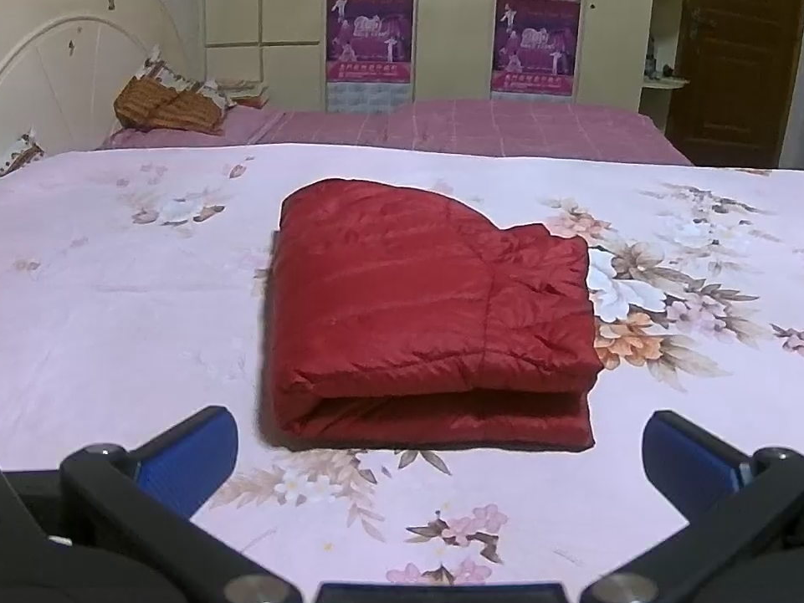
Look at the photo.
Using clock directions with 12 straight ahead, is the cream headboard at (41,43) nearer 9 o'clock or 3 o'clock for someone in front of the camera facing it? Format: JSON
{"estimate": "3 o'clock"}
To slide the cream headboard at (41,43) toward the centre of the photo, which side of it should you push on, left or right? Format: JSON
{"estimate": "left"}
